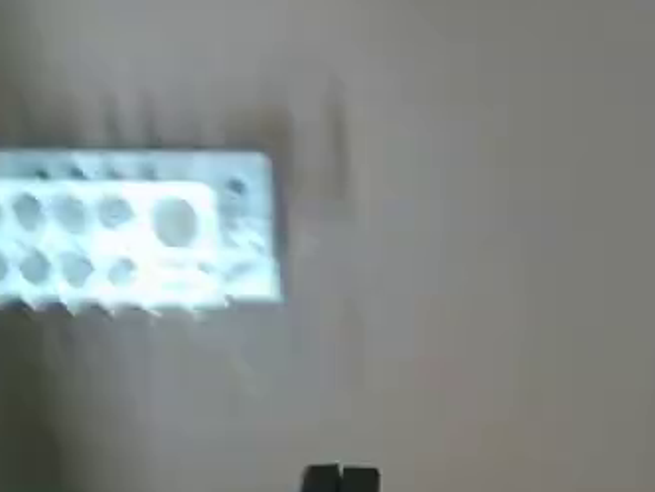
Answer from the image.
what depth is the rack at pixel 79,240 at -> Depth: 445 mm.
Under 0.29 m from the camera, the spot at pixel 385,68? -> no
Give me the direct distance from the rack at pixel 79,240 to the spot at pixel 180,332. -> roughly 133 mm
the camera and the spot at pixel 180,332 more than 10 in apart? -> yes
